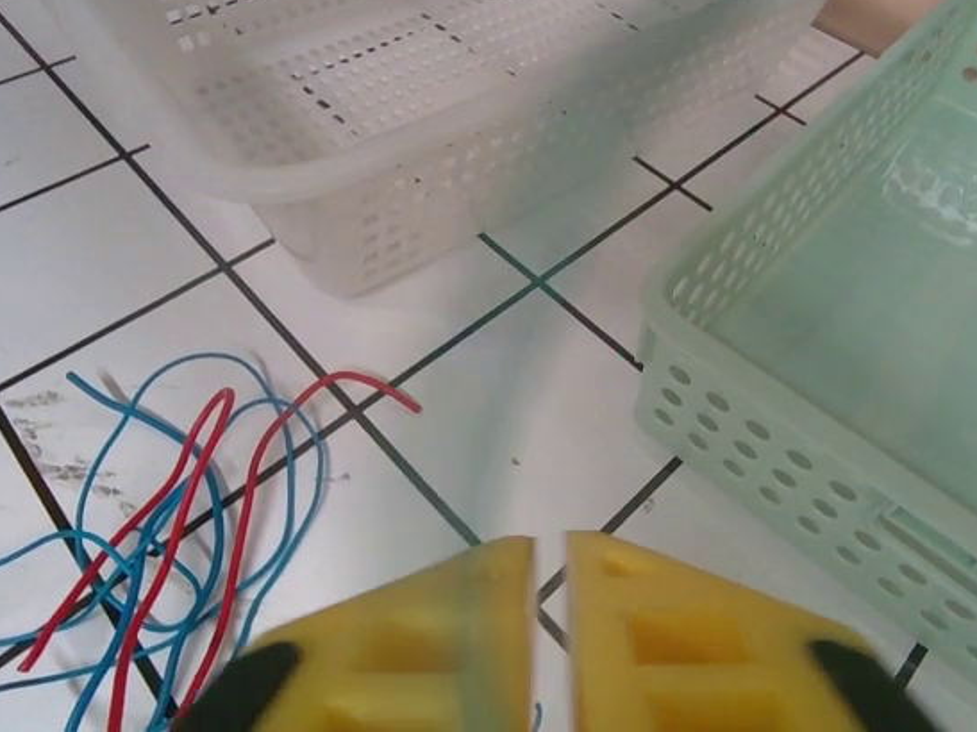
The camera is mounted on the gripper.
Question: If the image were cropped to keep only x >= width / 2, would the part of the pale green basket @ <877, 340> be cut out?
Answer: no

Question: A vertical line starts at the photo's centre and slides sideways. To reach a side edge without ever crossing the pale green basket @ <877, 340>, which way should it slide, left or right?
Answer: left

